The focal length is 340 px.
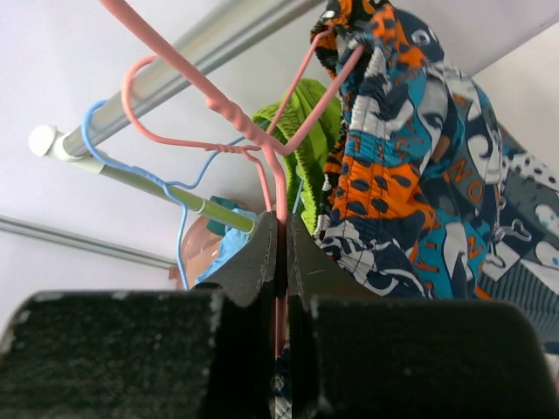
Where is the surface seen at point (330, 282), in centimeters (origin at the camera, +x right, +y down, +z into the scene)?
(1.4, 1.9, 8.5)

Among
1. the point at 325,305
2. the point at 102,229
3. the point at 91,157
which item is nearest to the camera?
the point at 325,305

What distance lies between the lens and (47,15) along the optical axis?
429 mm

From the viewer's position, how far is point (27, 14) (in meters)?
0.43

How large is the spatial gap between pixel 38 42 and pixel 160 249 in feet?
1.75

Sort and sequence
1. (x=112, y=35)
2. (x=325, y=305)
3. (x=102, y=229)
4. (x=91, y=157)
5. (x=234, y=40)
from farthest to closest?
(x=102, y=229) > (x=112, y=35) > (x=91, y=157) > (x=234, y=40) > (x=325, y=305)

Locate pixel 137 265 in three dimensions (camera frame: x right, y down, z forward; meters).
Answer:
(-0.382, 0.162, 0.915)

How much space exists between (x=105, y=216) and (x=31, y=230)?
176 mm

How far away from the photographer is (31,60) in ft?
1.54

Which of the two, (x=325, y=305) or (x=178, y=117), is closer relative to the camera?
(x=325, y=305)

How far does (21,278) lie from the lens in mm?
811

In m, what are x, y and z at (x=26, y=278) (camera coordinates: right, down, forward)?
(-0.622, 0.179, 0.821)

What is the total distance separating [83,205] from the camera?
70.9 cm

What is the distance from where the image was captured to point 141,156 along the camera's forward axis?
2.048 feet

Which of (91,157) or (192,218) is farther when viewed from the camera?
(192,218)

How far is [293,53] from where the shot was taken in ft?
1.67

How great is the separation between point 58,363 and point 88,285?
1.06 m

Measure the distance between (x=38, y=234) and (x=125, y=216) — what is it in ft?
0.70

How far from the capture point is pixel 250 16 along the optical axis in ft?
0.40

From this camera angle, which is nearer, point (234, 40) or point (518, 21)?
point (234, 40)

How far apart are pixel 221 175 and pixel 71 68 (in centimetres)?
30.9

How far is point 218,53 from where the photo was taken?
0.453 ft

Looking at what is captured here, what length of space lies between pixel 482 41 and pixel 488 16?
0.129 feet
